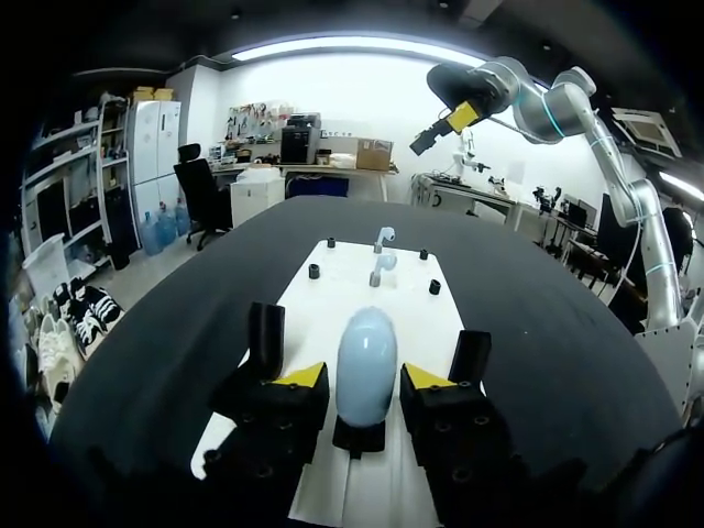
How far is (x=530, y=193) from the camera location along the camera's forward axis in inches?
100.48

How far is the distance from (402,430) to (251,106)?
12.453ft

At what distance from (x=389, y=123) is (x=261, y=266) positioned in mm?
2966

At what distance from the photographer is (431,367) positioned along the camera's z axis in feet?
0.47

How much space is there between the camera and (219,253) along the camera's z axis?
0.889 ft

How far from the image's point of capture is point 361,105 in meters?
2.38

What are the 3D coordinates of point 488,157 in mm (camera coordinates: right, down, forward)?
(1586, -1565, 2460)

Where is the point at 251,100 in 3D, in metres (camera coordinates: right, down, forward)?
(-1.696, -2.564, 2.322)

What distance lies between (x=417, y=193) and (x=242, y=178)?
1940 mm

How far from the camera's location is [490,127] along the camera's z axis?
7.463 ft

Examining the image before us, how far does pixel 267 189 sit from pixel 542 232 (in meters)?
3.90

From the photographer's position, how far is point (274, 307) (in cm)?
12.4

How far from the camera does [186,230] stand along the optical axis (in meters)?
2.22

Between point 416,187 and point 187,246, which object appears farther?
point 416,187

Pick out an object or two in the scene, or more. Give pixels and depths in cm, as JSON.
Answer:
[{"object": "small black stand", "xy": [360, 432], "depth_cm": 8.2}]

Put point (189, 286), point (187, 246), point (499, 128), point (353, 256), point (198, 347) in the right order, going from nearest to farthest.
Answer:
point (198, 347) < point (189, 286) < point (353, 256) < point (187, 246) < point (499, 128)

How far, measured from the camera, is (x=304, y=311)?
0.18 meters

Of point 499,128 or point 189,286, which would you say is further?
point 499,128
